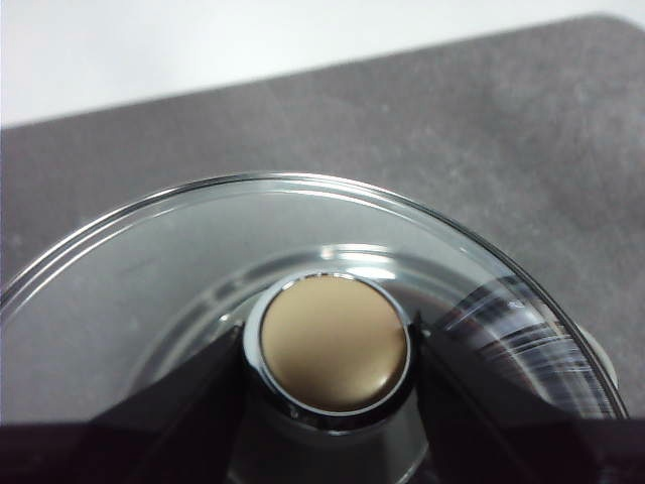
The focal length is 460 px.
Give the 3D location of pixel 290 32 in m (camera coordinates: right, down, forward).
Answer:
(-0.054, -0.288, 0.631)

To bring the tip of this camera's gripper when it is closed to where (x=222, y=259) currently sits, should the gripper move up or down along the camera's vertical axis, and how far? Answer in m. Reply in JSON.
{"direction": "up", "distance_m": 0.020}

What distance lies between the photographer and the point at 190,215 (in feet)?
0.61

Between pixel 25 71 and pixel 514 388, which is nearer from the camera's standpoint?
pixel 514 388

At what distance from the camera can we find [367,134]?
593 mm

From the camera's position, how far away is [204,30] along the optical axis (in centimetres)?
57.7

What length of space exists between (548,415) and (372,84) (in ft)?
2.12

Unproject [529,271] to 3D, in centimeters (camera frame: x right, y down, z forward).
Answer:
(20.1, 2.9, 46.4)

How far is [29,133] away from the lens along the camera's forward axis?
563 millimetres

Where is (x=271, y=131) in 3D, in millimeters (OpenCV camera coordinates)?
(-75, -143, 587)

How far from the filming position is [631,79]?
2.353ft

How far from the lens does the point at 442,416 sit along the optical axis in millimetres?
108

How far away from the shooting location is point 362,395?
0.10 m

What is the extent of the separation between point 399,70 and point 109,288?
625 mm

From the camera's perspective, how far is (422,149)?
57.9cm

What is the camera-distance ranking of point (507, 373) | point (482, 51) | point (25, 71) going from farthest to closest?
point (482, 51) → point (25, 71) → point (507, 373)

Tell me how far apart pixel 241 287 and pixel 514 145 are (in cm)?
51.7

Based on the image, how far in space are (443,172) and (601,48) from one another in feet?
1.51

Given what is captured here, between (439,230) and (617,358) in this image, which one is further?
(617,358)

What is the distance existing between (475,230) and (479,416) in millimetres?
429

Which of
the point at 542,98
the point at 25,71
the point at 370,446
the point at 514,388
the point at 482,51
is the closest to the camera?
the point at 514,388

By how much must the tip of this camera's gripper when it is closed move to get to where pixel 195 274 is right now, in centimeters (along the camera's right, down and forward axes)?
(-5.3, -1.4, 4.8)

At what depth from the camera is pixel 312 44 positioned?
65.9 centimetres

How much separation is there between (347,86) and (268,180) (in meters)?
0.52

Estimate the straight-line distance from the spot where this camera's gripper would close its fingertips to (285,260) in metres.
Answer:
0.06

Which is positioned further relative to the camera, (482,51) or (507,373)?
(482,51)

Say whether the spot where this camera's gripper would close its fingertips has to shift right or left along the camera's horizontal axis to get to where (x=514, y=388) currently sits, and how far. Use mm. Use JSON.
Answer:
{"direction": "right", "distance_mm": 36}
